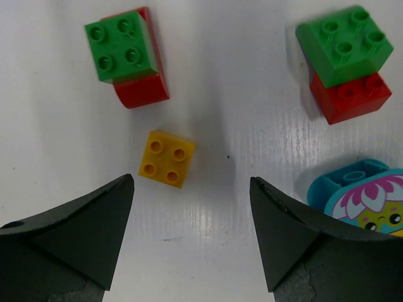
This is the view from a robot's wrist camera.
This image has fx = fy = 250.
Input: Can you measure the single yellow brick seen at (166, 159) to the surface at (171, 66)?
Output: About 65 mm
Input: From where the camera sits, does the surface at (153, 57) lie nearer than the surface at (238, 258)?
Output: Yes
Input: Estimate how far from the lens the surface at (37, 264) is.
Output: About 66 mm
